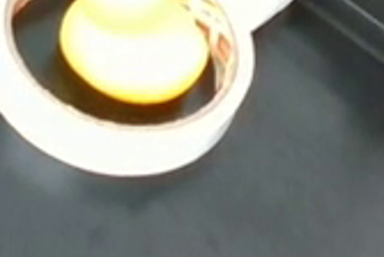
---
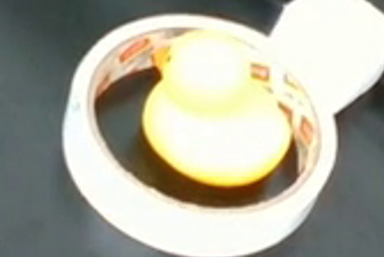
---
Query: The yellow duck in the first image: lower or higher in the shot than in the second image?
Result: Higher
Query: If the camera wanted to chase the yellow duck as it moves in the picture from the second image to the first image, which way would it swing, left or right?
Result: Left
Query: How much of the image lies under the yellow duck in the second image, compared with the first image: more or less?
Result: Less
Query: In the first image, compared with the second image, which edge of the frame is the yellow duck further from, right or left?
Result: Right
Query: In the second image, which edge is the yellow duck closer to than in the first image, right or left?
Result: Right
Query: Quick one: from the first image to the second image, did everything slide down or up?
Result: Down
